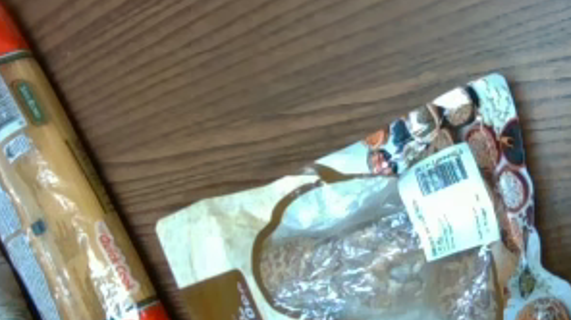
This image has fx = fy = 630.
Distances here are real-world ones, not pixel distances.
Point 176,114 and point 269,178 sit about 74 millimeters from each other.
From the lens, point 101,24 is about 422 millimeters away.
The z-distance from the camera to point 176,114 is 400 millimeters.
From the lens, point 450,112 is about 294 millimeters away.
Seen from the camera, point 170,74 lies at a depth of 400 millimeters.
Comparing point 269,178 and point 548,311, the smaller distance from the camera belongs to point 548,311.
